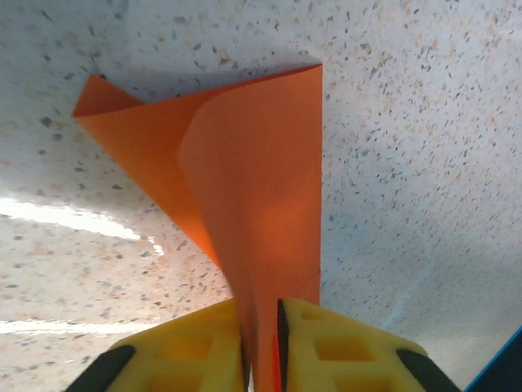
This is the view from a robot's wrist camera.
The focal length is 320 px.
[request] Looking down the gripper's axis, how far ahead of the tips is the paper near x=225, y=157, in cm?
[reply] 3.5 cm.
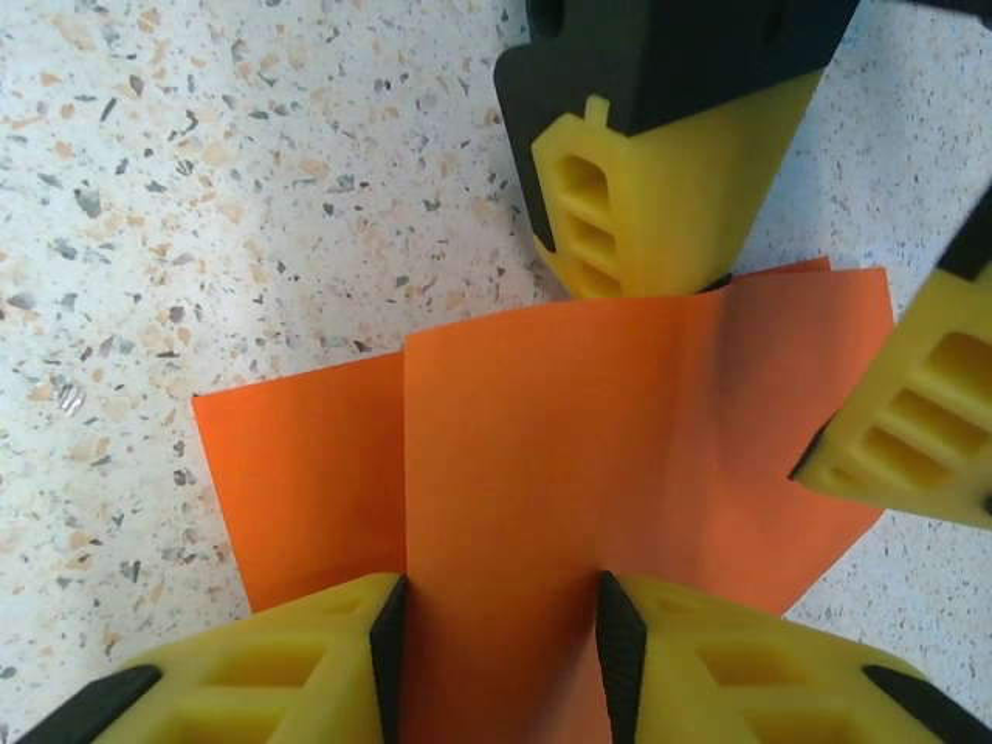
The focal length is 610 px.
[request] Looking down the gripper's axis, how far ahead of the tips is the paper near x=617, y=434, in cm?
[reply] 2.5 cm.
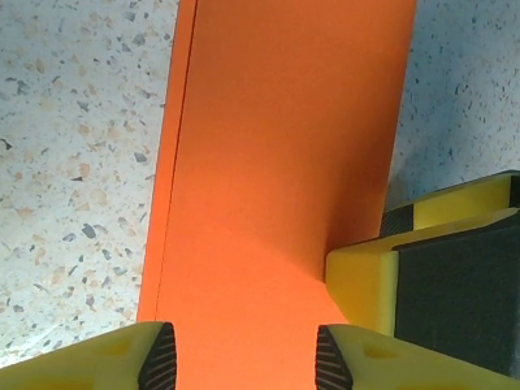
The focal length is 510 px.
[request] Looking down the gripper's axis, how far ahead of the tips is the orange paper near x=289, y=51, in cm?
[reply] 9.6 cm.
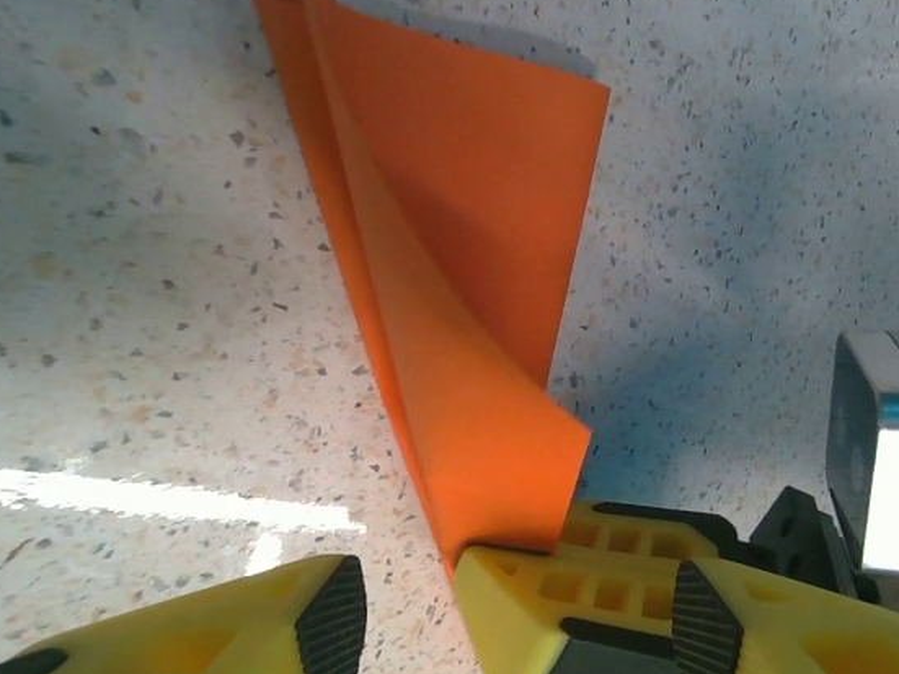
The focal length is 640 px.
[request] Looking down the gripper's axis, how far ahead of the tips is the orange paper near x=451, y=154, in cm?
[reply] 7.8 cm.
